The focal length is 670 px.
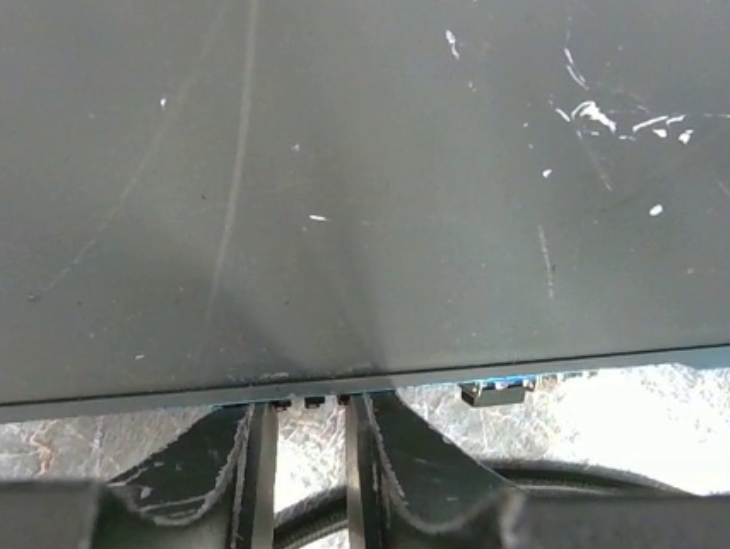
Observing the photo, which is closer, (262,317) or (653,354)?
(262,317)

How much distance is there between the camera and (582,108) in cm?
11.7

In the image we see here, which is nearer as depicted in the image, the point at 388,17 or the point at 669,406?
the point at 388,17

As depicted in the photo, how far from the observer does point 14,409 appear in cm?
9.5

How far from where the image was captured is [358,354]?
0.112 m

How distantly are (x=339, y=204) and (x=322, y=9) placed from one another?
1.15 inches

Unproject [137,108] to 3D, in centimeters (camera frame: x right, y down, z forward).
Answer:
(-3.2, -2.4, 9.3)

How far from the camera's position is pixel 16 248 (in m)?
0.091

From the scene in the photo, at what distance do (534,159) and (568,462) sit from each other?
10.3cm

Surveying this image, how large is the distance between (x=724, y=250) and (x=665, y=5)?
0.155 ft

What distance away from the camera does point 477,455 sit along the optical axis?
17.6 centimetres

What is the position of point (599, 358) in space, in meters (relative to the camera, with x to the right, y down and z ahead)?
(0.044, 0.016, 0.128)

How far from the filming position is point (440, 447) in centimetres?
9.3

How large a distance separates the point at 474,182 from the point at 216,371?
0.052 metres

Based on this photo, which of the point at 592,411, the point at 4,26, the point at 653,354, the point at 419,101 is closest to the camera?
the point at 4,26

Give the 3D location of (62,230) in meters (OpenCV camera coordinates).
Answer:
(-0.043, -0.006, 0.093)

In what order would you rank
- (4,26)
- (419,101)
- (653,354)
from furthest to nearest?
1. (653,354)
2. (419,101)
3. (4,26)

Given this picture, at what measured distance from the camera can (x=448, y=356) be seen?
0.117m

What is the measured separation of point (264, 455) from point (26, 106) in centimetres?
5.7

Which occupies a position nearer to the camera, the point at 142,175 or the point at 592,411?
the point at 142,175

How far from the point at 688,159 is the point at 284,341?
8.1 centimetres

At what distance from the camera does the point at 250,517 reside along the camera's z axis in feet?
0.226

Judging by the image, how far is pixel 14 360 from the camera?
0.307 ft
